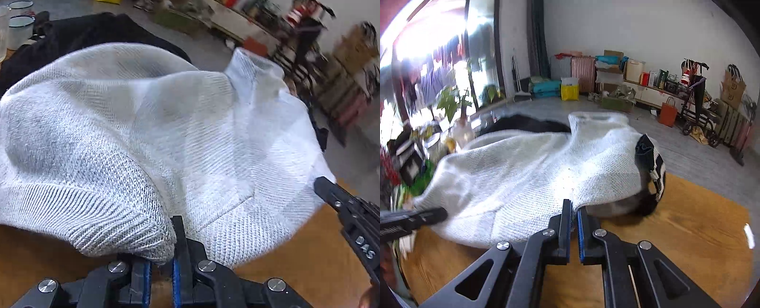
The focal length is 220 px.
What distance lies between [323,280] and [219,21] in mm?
2433

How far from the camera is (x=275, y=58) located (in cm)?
202.8

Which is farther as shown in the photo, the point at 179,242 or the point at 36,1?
the point at 36,1

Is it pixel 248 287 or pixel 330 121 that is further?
pixel 330 121

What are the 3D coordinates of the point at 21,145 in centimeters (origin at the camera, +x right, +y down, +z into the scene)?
(-10.1, -0.7, 10.7)

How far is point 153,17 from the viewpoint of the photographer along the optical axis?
1.87 m

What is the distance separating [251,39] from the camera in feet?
6.24

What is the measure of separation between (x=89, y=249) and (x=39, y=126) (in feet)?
0.26

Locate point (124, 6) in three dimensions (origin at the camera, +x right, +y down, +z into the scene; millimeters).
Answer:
(-624, -1564, 1878)

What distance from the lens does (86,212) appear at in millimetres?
87

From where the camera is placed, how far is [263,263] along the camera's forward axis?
11.57 inches

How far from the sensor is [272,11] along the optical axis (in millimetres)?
2029

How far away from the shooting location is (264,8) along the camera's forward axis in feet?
6.56

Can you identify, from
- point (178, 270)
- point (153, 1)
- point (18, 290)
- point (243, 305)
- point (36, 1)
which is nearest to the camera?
point (243, 305)

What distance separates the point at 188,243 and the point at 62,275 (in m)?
0.17

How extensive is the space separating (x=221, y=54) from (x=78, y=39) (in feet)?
6.44

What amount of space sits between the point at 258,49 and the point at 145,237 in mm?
2226

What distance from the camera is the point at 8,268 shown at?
0.14 meters

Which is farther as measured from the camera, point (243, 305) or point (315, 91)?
point (315, 91)

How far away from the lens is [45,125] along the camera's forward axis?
0.11 meters

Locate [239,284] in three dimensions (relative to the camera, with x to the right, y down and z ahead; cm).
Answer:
(1.8, 4.4, 6.6)

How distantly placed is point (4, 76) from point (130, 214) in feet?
0.93

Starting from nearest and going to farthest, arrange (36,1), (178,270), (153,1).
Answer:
(178,270), (36,1), (153,1)
